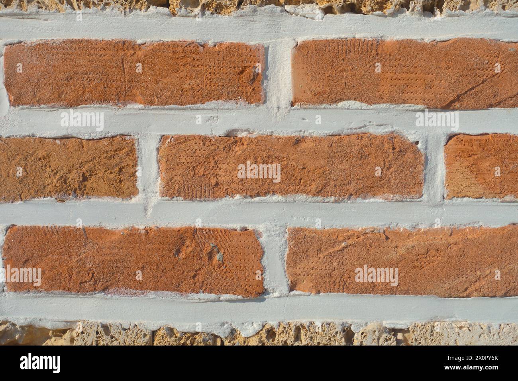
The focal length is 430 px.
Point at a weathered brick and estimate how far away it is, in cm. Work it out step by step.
Pixel: (295, 163)
Opposite edges: (160, 165), (421, 167)
Apparent size = sqrt((421 - 160)**2 + (167 - 165)**2) = 261 px
Real size ~ 24.8 cm
Distance from the camera = focal length * real size / apparent size = 430 * 24.8 / 261 = 40.9 cm
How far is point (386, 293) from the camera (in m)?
0.424
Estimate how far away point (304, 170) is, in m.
0.412
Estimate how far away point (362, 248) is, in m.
0.420
